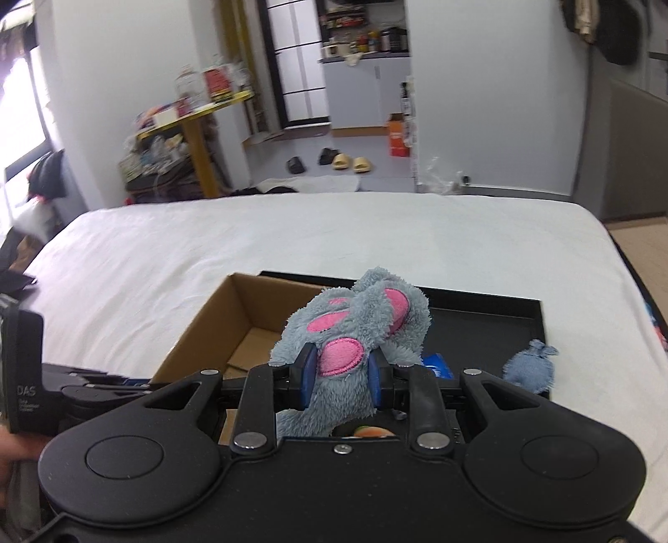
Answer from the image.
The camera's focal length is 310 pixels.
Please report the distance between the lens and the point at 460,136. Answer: 1.404 m
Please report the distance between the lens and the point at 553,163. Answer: 1.333 m
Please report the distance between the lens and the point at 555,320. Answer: 0.371 m
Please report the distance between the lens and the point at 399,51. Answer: 2.206 m
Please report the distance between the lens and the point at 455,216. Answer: 0.613 m
